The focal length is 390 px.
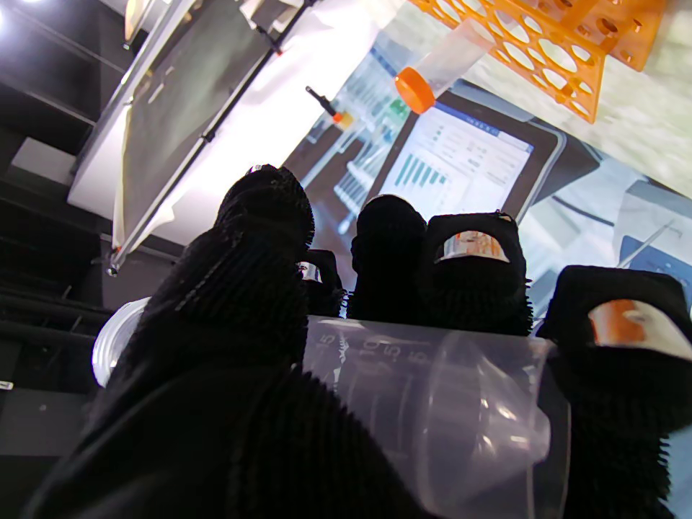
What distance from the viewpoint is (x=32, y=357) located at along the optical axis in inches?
105.03

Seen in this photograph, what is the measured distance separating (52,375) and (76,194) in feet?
4.849

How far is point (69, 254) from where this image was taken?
3461 millimetres

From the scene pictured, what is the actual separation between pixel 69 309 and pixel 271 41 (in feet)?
8.139

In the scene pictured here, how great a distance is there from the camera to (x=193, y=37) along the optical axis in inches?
84.20

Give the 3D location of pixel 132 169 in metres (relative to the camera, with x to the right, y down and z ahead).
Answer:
(-0.945, -0.400, 1.844)

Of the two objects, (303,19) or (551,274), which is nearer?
(551,274)

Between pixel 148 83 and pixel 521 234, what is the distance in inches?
96.41

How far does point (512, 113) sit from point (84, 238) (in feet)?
11.918

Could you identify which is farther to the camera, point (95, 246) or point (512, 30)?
point (95, 246)

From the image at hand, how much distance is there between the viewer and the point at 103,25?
3.689 m

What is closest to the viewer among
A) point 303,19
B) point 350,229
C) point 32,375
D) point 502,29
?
point 502,29

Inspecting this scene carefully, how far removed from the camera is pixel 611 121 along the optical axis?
381 mm

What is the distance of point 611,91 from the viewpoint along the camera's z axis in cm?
32.9

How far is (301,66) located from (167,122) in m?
0.841

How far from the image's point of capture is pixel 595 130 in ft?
1.438

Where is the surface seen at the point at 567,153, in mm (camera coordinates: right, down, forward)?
(383, -182, 645)

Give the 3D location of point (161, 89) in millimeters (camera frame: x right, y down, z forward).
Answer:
(-944, -877, 2121)

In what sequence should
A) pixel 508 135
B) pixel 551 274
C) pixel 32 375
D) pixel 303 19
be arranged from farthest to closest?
pixel 32 375 → pixel 303 19 → pixel 508 135 → pixel 551 274

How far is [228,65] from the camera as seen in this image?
60.84 inches

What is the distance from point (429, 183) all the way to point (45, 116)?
4.017m

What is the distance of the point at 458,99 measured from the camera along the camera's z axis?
0.840m

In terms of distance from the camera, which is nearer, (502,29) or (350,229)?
(502,29)
